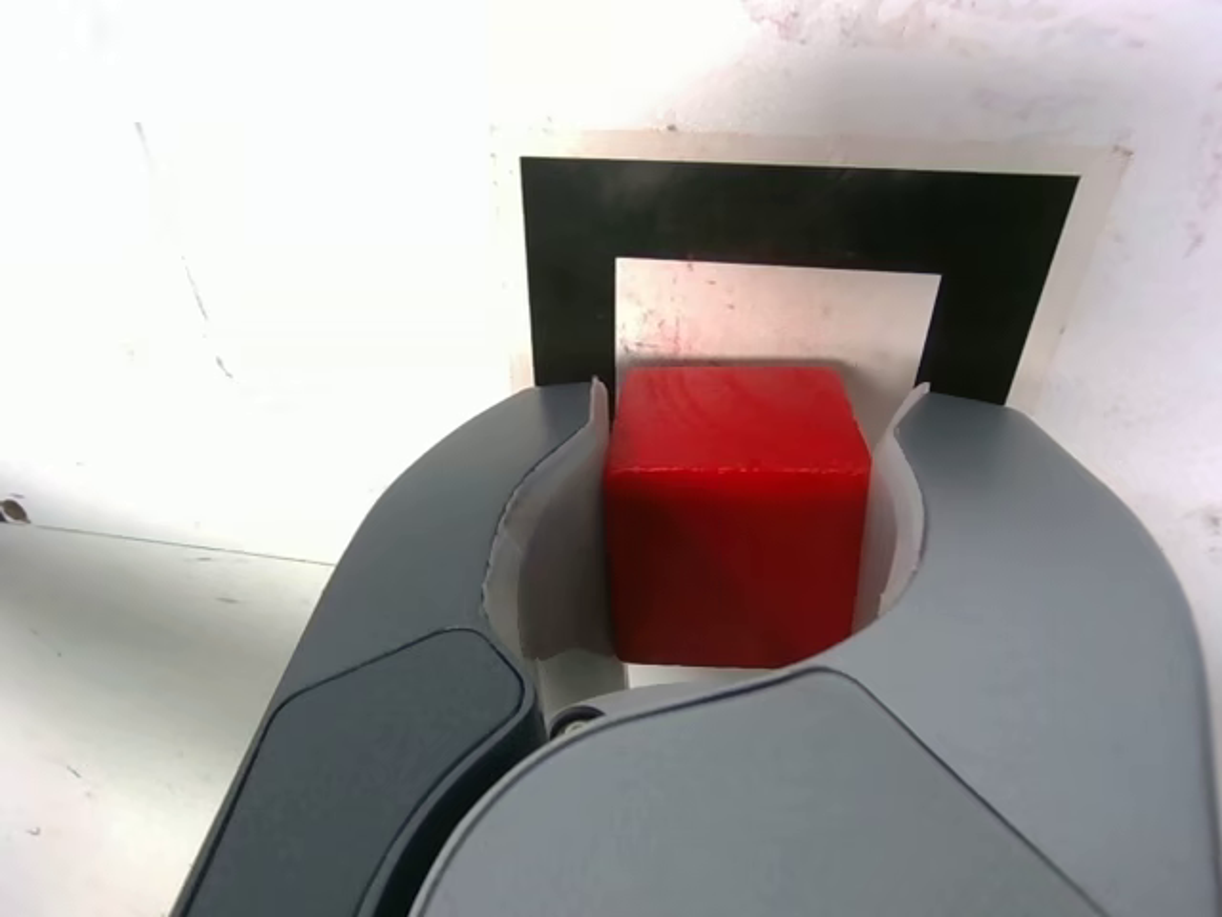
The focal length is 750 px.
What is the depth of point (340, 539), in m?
0.20
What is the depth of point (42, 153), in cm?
15.5
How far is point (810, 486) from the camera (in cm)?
11.1
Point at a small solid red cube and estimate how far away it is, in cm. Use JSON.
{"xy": [736, 482], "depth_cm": 11.2}
